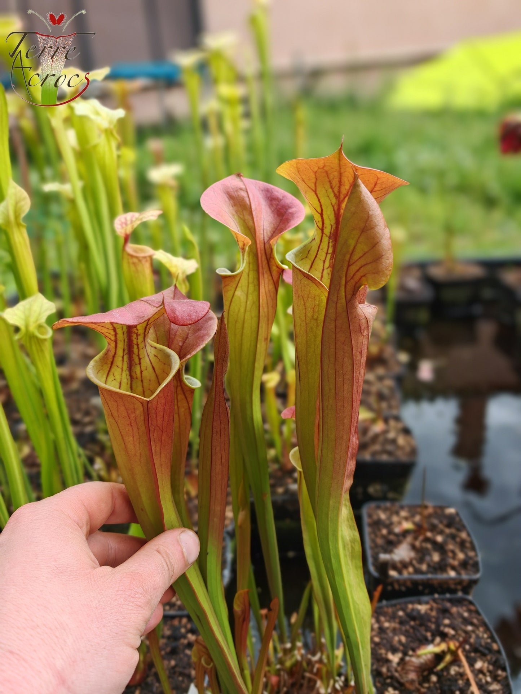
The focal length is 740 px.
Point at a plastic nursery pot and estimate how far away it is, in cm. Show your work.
Position in the image: (433, 547)
Endpoints: (362, 535), (480, 568)
Span in the image = √((480 - 362)² + (568 - 535)²) = 123 px
Physical span ≈ 11.7 cm
Distance from the camera = focal length · physical span / span in the image = 740 · 11.7 / 123 = 70.4 cm
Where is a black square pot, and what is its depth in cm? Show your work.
Position in the image: (415, 580)
Endpoints: (365, 556), (472, 589)
Span in the image = √((472 - 365)² + (589 - 556)²) = 112 px
Physical span ≈ 10.2 cm
Distance from the camera = focal length · physical span / span in the image = 740 · 10.2 / 112 = 67.4 cm
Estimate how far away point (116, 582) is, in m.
0.449
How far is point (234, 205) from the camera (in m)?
0.475
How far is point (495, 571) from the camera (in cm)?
74.5
